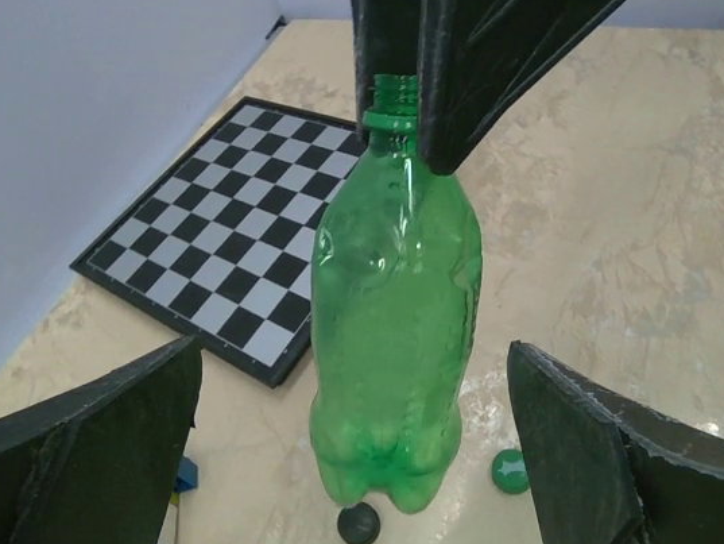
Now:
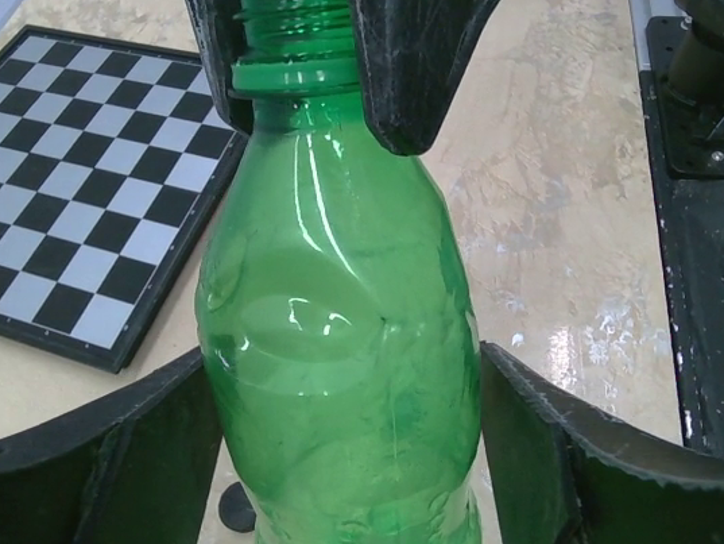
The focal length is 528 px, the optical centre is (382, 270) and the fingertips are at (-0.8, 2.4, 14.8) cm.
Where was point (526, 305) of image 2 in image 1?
[648, 392]
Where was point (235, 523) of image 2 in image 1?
[351, 538]
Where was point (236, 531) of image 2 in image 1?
out of view
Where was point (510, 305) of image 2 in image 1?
[632, 389]
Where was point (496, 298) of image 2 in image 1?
[619, 381]
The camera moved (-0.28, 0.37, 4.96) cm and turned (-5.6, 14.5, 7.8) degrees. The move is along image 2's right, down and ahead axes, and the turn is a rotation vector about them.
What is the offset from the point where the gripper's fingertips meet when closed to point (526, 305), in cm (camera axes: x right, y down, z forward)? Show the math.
In image 1: (648, 392)
Lens distortion: small, but the parallax is too slight for a reliable depth
Estimated depth ≈ 39.1 cm
Right of the camera = (x − centre x) × depth ÷ focal length = (526 − 382) × 39.1 ÷ 528 = 10.7 cm
Down from the camera = (y − centre y) × depth ÷ focal length = (305 − 270) × 39.1 ÷ 528 = 2.6 cm
From the fingertips = (right, down, depth) − fingertips = (10.7, 2.6, 39.1) − (-0.8, 2.4, 14.8) = (11.5, 0.2, 24.3) cm
Between the fingers? no
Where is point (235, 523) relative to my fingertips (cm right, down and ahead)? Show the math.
In image 1: (351, 538)
Lens distortion: small
With the camera's turn undone = (351, 538) rotated by (5.6, -14.5, -7.8) degrees = (251, 495)
Parallax in y = 495 − 523 = -28 px
Pixels from centre = 495 − 270 = 225 px
Depth = (focal length × move down − pixels from centre × move ahead) ÷ parallax = (528 × 0.37 − 225 × 4.96) ÷ (-28) = (195.36 − 1116) ÷ (-28) = -920.64 ÷ (-28) = 32.9 cm
Right of the camera ≈ -9.3 cm
Down from the camera ≈ 16.0 cm
From the fingertips = (right, down, depth) − fingertips = (-9.3, 16.0, 32.9) − (-0.8, 2.4, 14.8) = (-8.5, 13.6, 18.1) cm
Between the fingers? no
